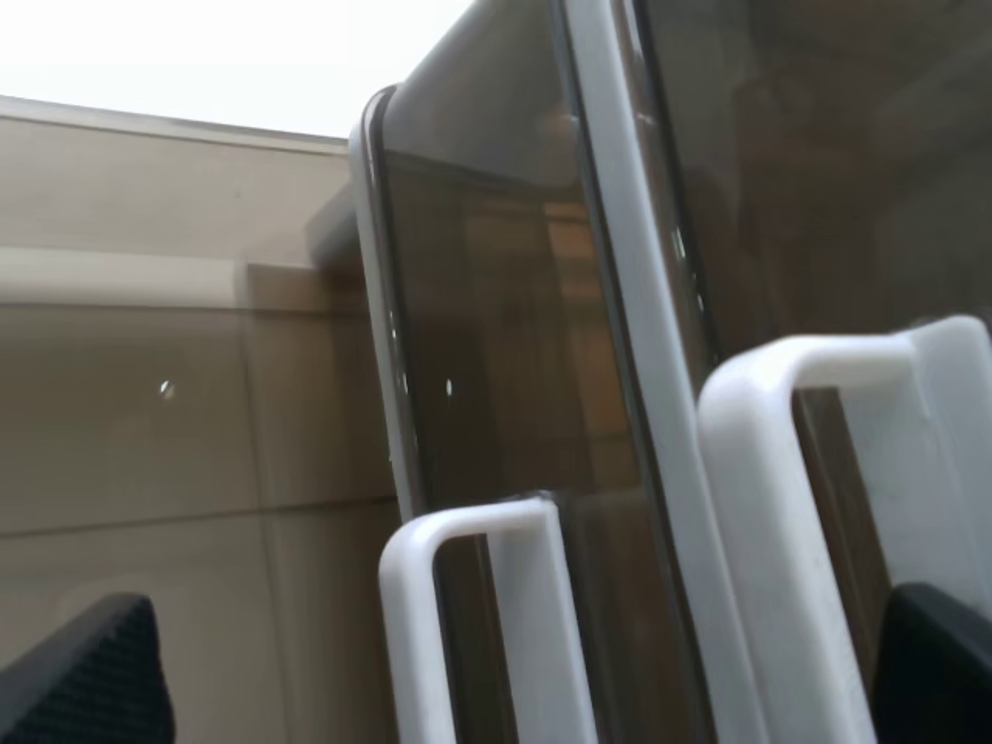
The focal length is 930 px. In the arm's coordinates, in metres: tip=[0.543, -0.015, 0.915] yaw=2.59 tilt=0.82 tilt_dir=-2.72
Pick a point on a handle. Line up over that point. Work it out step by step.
Handle: pixel (549, 685)
Where the gripper would land: (367, 622)
Gap right in the image ≈ 0.039 m
Gap up in the image ≈ -0.011 m
Image right, in the arm's axes = (cos(yaw), sin(yaw)) = (cos(2.59), sin(2.59)) = (-0.852, 0.524)
Image up, in the arm's axes = (-sin(yaw), cos(yaw)) = (-0.524, -0.852)
Move = gap right × image right + gap up × image up = 0.039 × (-0.852, 0.524) + (-0.011) × (-0.524, -0.852) = (-0.027, 0.030) m
New position = tip + move = (0.543, -0.015) + (-0.027, 0.030) = (0.516, 0.015) m
Distance to move = √((-0.027)² + 0.030²) = 0.040 m
Already lined up (within 0.02 m)? 0.040 ≥ 0.02, so no
